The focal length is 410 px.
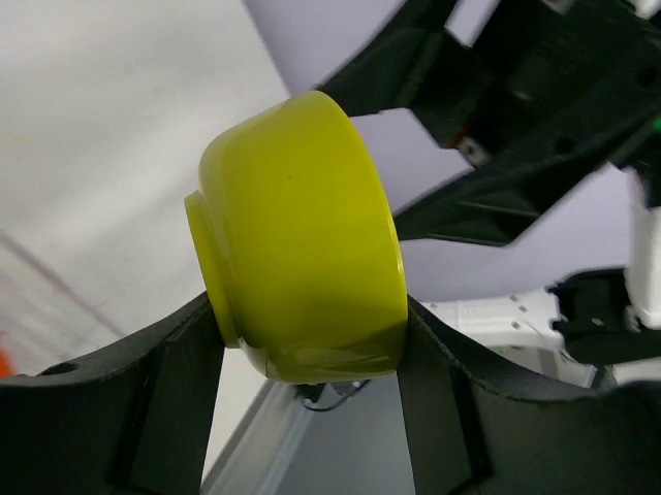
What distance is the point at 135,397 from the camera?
0.254ft

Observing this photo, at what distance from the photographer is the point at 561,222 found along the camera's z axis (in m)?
0.705

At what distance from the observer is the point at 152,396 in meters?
0.084

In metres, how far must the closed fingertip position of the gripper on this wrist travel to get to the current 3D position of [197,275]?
0.358

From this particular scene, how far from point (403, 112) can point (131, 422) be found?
0.690 m

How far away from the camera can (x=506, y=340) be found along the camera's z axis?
0.481m

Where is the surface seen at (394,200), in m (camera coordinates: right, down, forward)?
(0.128, -0.098, 0.796)

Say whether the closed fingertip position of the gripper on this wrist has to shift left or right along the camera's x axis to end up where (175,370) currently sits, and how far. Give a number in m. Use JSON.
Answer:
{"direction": "left", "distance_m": 0.031}

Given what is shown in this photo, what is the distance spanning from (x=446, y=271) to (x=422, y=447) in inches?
30.91

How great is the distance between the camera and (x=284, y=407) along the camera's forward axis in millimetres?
549

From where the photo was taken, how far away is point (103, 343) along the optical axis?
37.3 centimetres

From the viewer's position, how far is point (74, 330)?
355 mm

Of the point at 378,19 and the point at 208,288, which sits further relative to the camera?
the point at 378,19

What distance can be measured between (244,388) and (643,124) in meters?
0.471

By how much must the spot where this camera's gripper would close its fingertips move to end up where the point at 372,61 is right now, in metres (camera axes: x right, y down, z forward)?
(0.028, -0.112, 0.052)

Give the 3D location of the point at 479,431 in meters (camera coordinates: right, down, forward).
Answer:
(0.024, 0.029, 0.064)

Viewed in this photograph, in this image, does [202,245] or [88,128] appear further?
[88,128]

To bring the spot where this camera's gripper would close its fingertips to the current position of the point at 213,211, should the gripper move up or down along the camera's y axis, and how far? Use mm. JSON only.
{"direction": "up", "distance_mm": 29}

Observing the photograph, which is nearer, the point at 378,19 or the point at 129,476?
the point at 129,476

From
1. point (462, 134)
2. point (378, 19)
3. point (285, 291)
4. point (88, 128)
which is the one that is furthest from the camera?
point (378, 19)

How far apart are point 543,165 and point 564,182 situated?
2.7 cm

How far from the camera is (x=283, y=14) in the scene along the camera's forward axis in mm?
676

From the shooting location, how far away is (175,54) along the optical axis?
50.8cm

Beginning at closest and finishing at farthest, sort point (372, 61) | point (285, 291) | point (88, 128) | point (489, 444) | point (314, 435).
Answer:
1. point (489, 444)
2. point (285, 291)
3. point (372, 61)
4. point (88, 128)
5. point (314, 435)

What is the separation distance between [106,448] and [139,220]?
399 millimetres

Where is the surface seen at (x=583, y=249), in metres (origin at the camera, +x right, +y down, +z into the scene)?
(0.456, -0.002, 0.718)

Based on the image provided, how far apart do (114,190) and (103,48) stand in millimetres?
157
